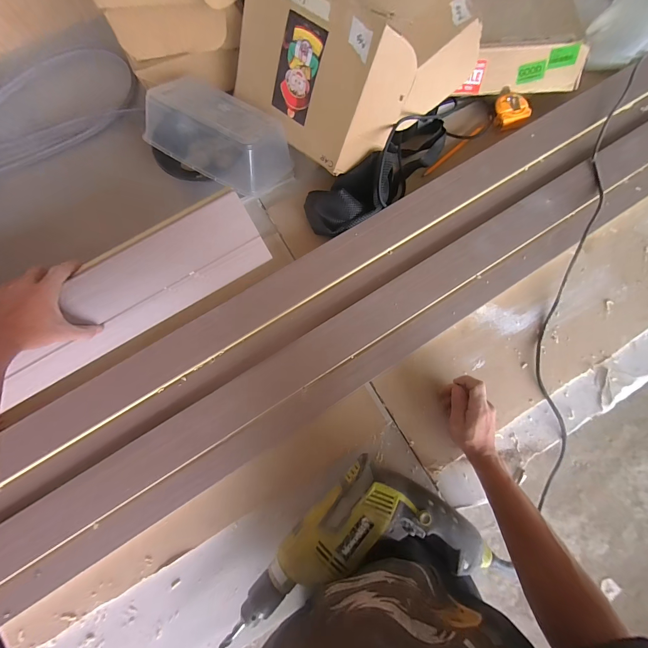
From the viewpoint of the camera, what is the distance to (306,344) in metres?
0.489

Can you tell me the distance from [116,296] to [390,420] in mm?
458

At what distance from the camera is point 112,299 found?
41.5cm

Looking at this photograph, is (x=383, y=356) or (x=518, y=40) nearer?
(x=383, y=356)

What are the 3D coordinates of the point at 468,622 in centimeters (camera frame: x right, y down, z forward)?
(14.4, 29.7, 28.7)

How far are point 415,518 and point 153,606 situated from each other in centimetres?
40.7

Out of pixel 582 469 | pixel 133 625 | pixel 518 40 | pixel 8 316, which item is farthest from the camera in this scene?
pixel 582 469

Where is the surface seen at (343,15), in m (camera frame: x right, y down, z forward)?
(0.027, -0.432, 0.404)

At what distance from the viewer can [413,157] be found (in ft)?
1.860

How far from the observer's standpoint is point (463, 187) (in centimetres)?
53.2

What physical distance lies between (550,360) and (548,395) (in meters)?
0.060

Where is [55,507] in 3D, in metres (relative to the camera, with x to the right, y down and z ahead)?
(-0.385, 0.264, 0.414)

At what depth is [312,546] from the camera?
0.383 m

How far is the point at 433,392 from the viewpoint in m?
0.479

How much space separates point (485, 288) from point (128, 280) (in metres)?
0.569

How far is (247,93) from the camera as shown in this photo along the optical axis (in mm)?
535

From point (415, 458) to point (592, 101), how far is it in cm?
76.9

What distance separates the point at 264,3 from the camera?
451mm

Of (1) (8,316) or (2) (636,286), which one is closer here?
(1) (8,316)

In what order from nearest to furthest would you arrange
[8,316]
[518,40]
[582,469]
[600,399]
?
[8,316], [600,399], [518,40], [582,469]

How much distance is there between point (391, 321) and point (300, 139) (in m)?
0.372

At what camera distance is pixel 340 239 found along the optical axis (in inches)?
20.11

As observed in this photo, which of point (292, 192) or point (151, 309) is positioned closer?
point (151, 309)
